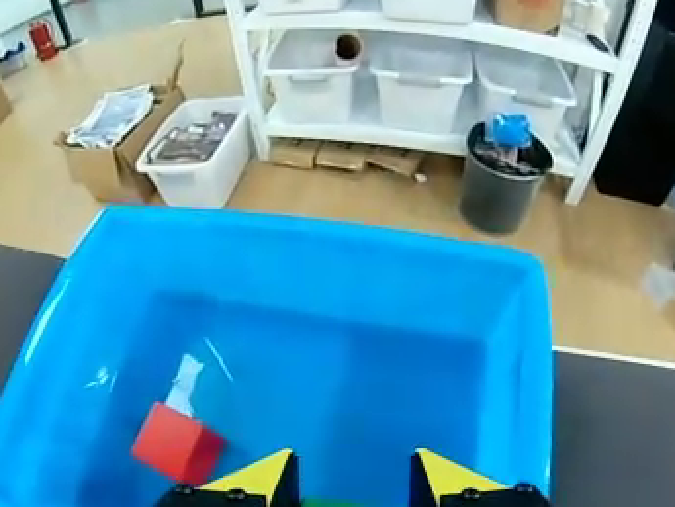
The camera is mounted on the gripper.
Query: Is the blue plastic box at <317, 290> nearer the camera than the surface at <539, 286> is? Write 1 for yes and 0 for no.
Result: 0
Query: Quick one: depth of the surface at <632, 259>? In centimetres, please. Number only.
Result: 110.8
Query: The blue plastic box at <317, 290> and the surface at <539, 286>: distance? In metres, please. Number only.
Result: 0.106
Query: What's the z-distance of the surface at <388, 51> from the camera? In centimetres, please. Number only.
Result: 120.7
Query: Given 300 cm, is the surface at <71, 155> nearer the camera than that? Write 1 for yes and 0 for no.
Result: 1
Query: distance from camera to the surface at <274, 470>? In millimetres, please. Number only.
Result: 94
